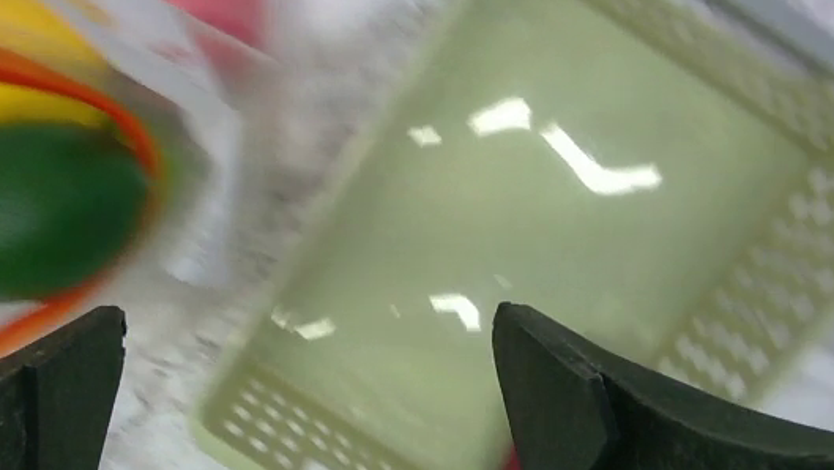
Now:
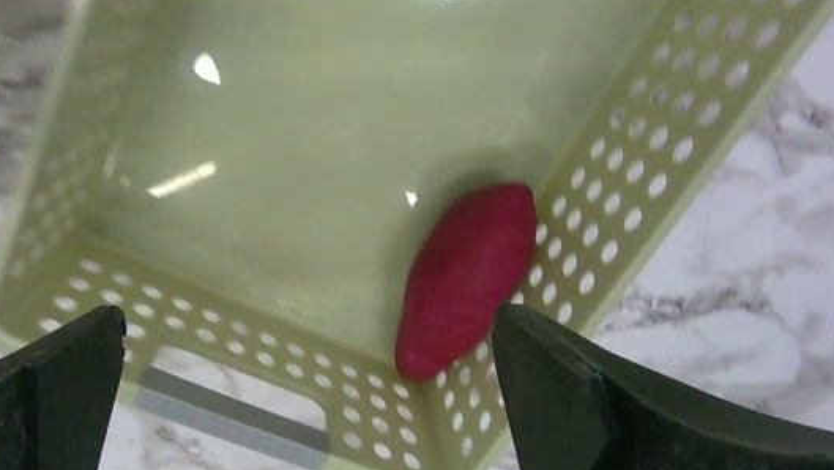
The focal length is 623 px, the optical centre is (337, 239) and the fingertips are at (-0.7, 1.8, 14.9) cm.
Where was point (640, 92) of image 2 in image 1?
[724, 306]
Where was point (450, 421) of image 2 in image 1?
out of view
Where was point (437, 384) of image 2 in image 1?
out of view
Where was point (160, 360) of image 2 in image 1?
out of view
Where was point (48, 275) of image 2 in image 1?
[231, 388]
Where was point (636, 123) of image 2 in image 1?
[719, 332]
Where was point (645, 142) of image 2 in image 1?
[727, 350]
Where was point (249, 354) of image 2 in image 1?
out of view
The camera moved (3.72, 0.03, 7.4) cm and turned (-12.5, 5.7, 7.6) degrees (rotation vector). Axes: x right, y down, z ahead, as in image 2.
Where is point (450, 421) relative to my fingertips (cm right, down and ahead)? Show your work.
Match in image 1: out of view, so can't triangulate
Depth ≈ 29.0 cm
Right of the camera = (x - centre x) * depth / focal length = (450 - 337) * 29.0 / 623 = 5.3 cm
Down from the camera = (y - centre y) * depth / focal length = (421 - 239) * 29.0 / 623 = 8.5 cm
From the fingertips = (right, down, depth) - fingertips = (5.3, 8.5, 29.0) - (-0.7, 1.8, 14.9) = (6.0, 6.7, 14.1) cm
If I closed now, would that point be between the fingertips? no
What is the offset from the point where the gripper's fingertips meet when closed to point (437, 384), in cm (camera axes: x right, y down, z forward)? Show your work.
Match in image 1: out of view, so can't triangulate
Depth ≈ 31.3 cm
Right of the camera = (x - centre x) * depth / focal length = (437 - 337) * 31.3 / 623 = 5.0 cm
Down from the camera = (y - centre y) * depth / focal length = (384 - 239) * 31.3 / 623 = 7.3 cm
From the fingertips = (right, down, depth) - fingertips = (5.0, 7.3, 31.3) - (-0.7, 1.8, 14.9) = (5.7, 5.5, 16.4) cm
If I closed now, would that point be between the fingertips? no
